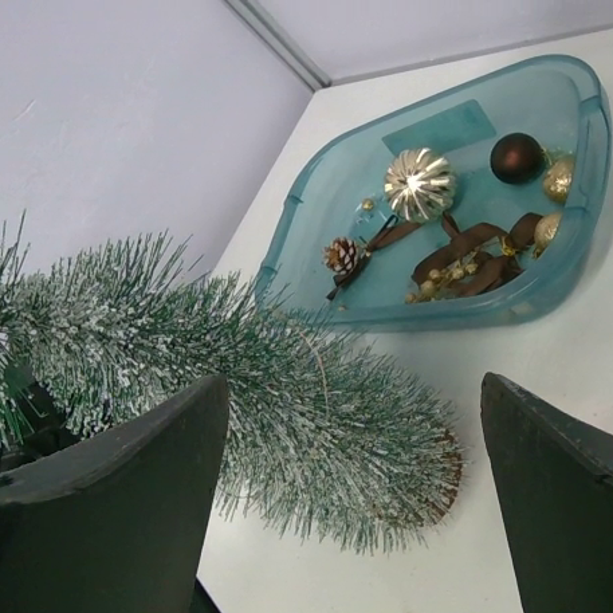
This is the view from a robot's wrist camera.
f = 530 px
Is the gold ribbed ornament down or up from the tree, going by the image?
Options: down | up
up
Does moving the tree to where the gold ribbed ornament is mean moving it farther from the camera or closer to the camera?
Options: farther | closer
farther
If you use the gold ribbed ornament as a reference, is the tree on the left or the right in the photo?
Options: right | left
left
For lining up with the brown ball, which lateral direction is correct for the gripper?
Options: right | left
right
